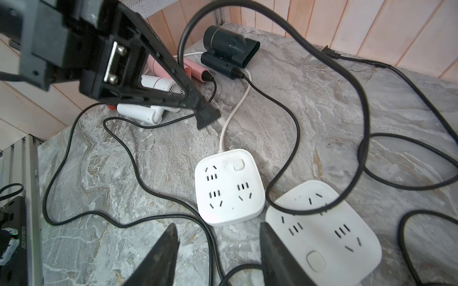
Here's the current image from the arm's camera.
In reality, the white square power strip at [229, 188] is 9.7 cm wide.
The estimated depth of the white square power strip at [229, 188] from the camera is 23.3 cm.
